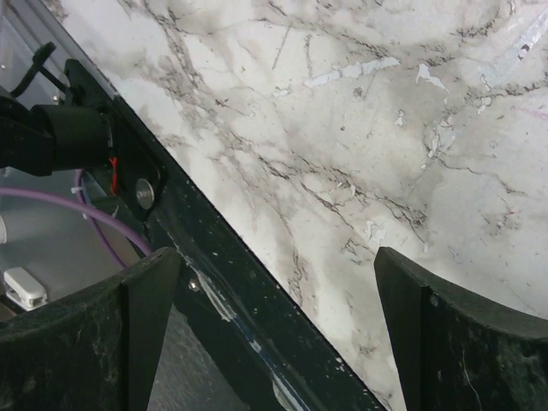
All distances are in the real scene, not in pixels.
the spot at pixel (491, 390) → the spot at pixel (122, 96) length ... 38.8 cm
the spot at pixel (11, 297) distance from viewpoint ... 63.9 cm
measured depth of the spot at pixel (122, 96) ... 37.3 cm
